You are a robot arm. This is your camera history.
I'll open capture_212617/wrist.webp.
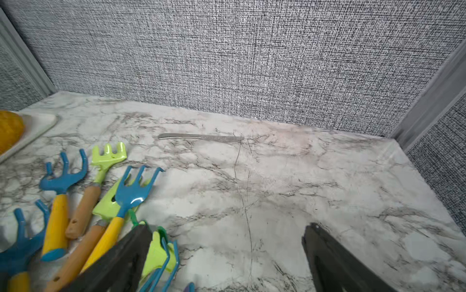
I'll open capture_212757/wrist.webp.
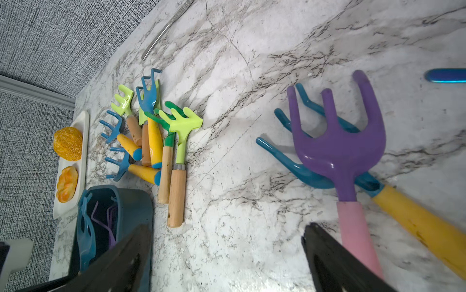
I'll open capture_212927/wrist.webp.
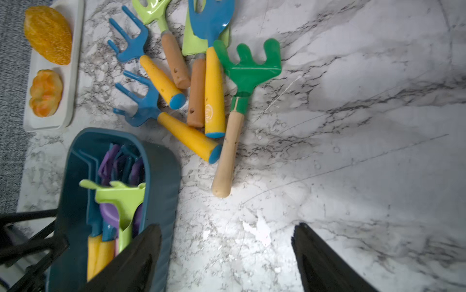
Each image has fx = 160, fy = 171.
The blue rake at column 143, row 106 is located 23.7 cm from the end effector's fingertips.
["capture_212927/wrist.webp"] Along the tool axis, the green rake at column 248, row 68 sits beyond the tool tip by 13.9 cm.
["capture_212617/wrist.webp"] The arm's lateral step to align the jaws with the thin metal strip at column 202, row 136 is 7.0 cm to the left.
